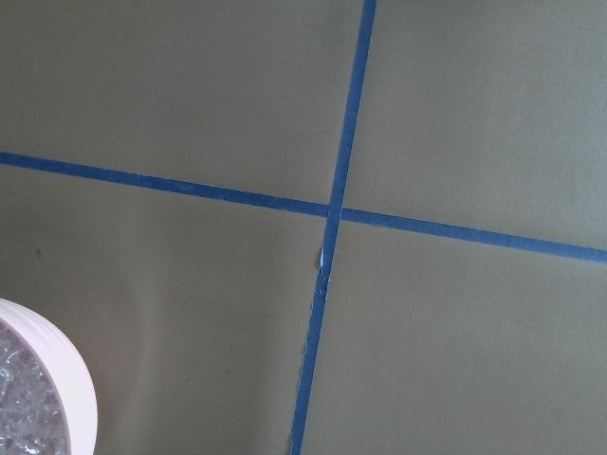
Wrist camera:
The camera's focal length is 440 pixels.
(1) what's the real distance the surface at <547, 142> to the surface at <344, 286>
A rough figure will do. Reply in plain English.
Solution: Close to 0.20 meters.
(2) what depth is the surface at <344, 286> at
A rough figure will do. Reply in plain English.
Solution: 0.35 meters.
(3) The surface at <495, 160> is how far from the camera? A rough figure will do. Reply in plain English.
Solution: I'd estimate 0.35 meters.
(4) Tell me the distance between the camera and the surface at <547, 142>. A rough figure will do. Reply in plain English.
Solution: Looks like 0.35 meters.
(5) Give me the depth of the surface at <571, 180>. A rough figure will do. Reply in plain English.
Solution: About 0.35 meters from the camera.
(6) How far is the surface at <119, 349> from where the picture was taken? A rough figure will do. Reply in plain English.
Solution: 0.36 meters or so.
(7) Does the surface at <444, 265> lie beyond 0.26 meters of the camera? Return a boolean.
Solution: True
